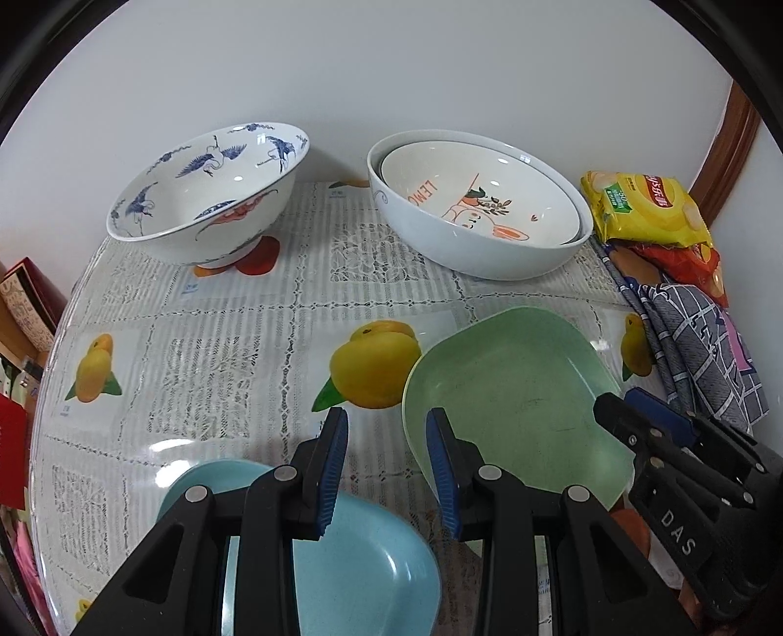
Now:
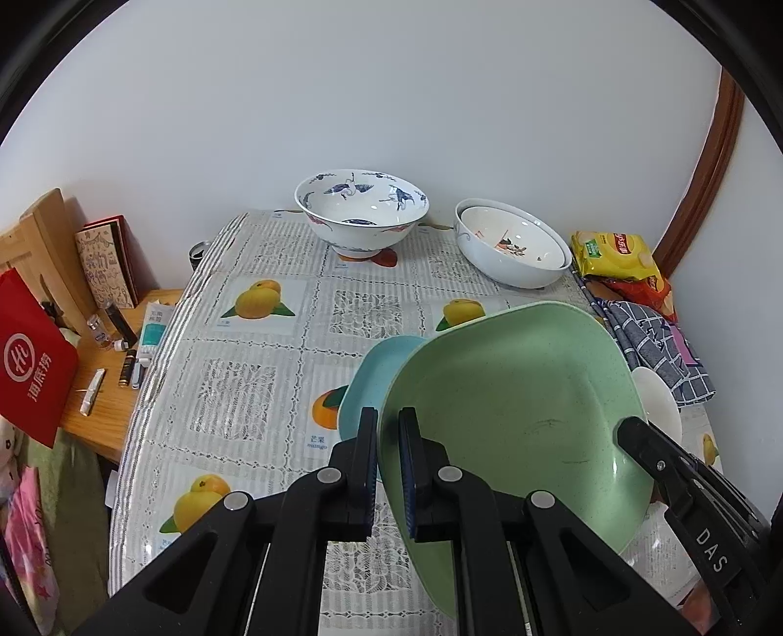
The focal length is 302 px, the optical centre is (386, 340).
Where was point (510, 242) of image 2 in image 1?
[484, 194]
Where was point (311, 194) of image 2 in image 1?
[153, 186]
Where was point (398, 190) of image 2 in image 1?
[277, 141]
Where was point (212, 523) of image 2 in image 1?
on the gripper
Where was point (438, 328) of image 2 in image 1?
[316, 407]
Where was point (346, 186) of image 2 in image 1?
[209, 157]
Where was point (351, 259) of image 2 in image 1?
[208, 272]
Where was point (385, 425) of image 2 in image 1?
on the gripper
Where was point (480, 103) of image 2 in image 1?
out of view
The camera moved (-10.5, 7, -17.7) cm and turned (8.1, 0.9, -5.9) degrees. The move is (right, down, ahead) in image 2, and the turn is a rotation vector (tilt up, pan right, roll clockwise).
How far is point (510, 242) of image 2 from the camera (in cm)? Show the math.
Match in image 1: (484, 194)
Lens distortion: too large to triangulate
Depth ≈ 48.0 cm
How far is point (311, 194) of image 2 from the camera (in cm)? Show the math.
Match in image 1: (153, 186)
Lens distortion: too large to triangulate
Depth ≈ 39.1 cm
